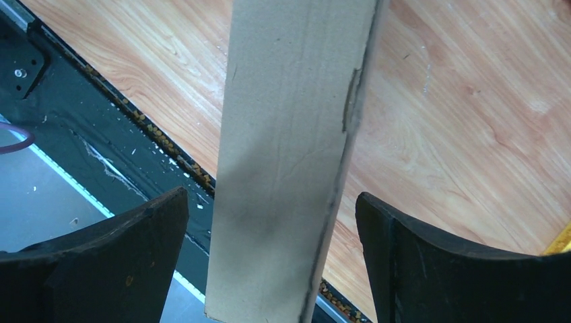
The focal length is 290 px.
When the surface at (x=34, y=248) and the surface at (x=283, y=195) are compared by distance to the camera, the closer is the surface at (x=34, y=248).
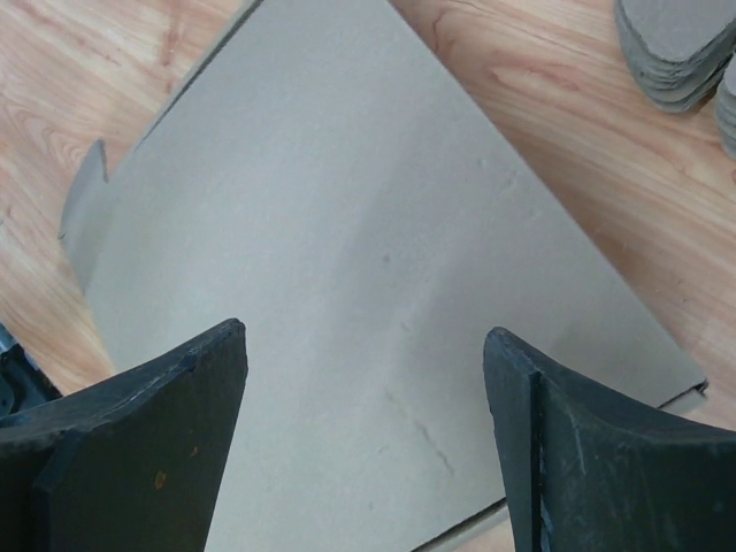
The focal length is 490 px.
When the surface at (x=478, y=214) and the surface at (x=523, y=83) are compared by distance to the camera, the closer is the surface at (x=478, y=214).
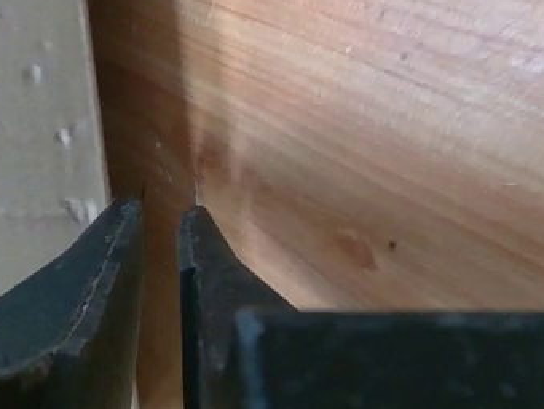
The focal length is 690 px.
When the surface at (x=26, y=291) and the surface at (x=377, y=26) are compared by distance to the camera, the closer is the surface at (x=26, y=291).
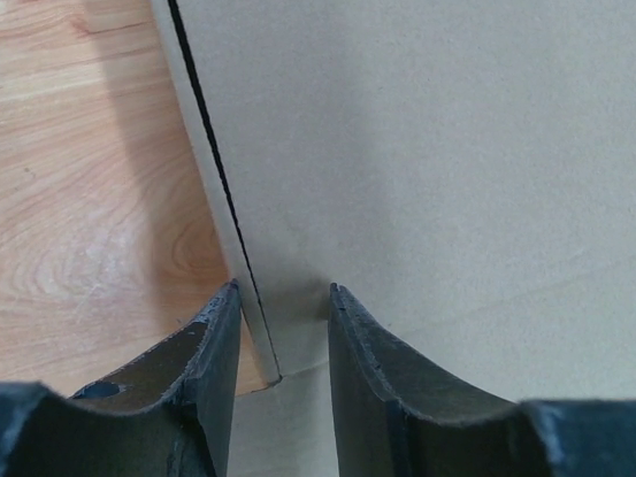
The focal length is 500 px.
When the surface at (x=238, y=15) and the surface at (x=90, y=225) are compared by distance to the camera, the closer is the surface at (x=238, y=15).
